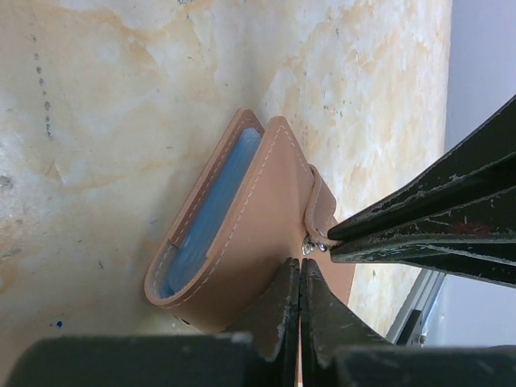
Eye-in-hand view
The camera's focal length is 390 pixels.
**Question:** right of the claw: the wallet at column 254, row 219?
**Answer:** no

